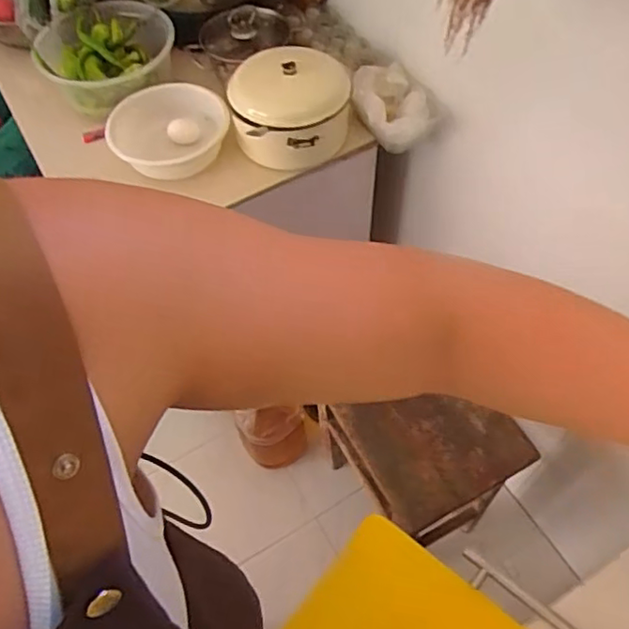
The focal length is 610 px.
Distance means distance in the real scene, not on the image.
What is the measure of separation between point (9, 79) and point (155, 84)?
1.223 ft

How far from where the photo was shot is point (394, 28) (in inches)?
57.54

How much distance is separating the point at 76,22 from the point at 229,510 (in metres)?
1.066

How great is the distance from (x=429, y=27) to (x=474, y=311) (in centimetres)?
121.6

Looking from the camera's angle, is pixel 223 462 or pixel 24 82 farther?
pixel 223 462

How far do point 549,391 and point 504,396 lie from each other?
27 mm

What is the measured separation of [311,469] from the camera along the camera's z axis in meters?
1.464

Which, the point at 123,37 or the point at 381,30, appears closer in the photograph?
the point at 123,37

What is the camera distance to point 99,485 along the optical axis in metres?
0.237

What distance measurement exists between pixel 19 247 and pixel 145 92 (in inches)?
35.07

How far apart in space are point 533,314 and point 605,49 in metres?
0.804

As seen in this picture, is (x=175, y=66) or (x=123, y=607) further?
(x=175, y=66)

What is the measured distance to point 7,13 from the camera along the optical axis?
1.085 metres

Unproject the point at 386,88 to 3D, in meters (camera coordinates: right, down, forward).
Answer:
(0.119, -0.374, 1.011)

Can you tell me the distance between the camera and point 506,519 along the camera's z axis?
4.522 feet

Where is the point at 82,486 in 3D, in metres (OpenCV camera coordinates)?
(-0.089, 0.066, 0.233)

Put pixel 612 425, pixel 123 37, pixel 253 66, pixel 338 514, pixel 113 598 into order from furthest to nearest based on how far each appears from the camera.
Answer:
pixel 338 514, pixel 123 37, pixel 253 66, pixel 612 425, pixel 113 598

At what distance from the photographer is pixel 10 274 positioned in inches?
8.37

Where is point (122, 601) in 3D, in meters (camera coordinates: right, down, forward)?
(-0.081, 0.120, 0.254)

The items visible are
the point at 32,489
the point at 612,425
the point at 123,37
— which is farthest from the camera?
the point at 123,37

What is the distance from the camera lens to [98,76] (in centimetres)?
102.9

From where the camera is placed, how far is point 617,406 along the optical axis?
1.115 feet

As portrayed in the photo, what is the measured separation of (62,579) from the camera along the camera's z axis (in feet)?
0.778
